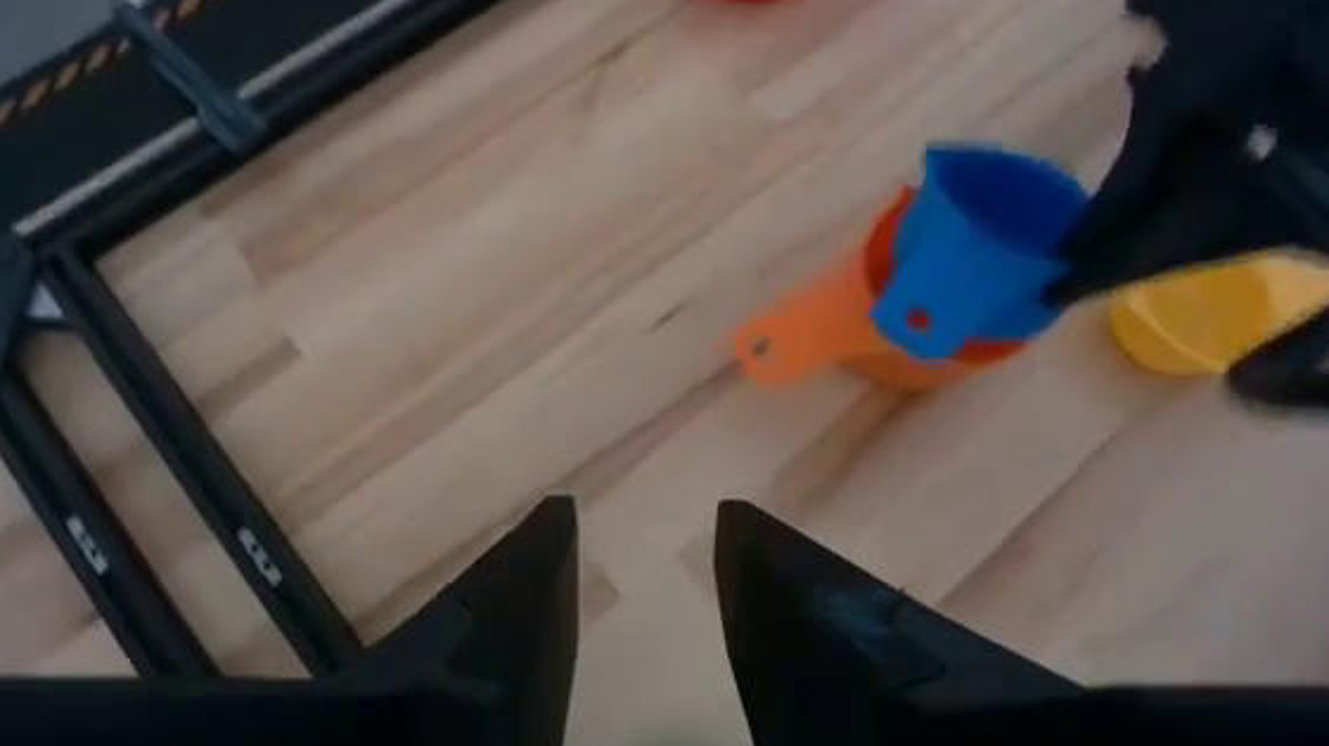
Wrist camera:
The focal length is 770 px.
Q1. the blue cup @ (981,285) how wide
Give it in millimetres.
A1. 54 millimetres

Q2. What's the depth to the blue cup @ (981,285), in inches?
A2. 10.9 inches

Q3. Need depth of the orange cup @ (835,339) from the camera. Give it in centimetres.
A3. 32.8 centimetres

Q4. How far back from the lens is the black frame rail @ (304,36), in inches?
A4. 16.3 inches

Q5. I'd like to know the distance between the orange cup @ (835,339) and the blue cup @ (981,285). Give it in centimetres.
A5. 6.6 centimetres

